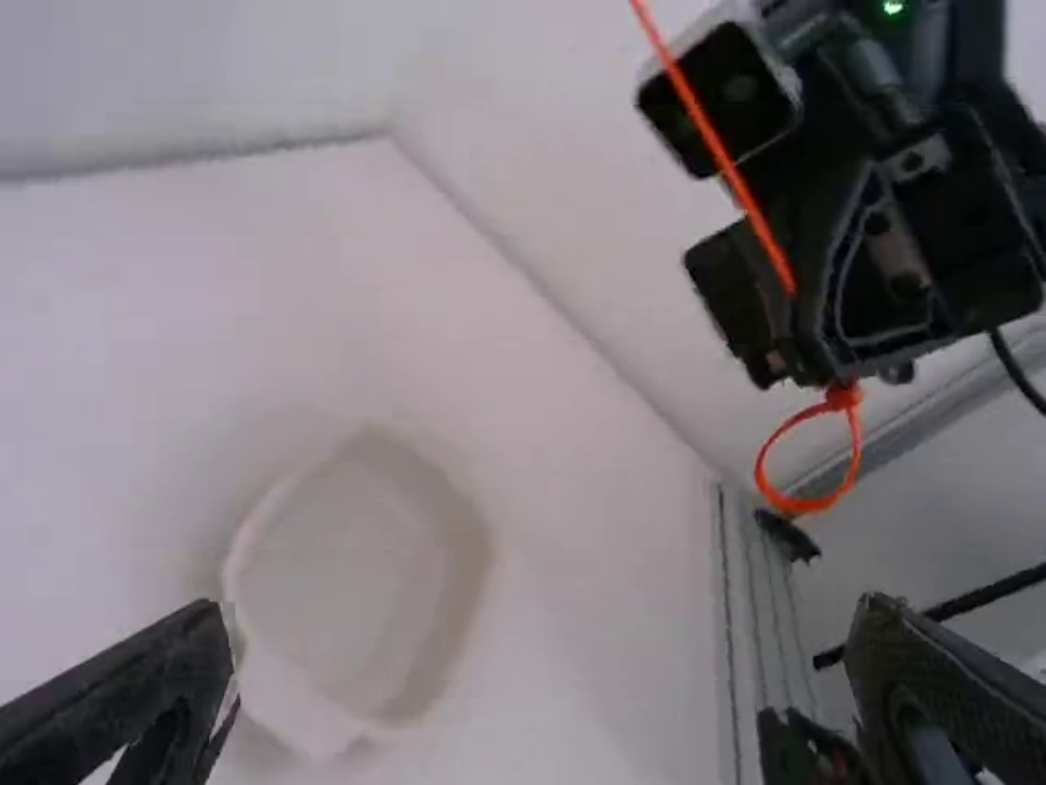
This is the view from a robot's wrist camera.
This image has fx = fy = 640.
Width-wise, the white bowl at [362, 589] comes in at 14.2cm.
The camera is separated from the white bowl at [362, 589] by 38.6cm.
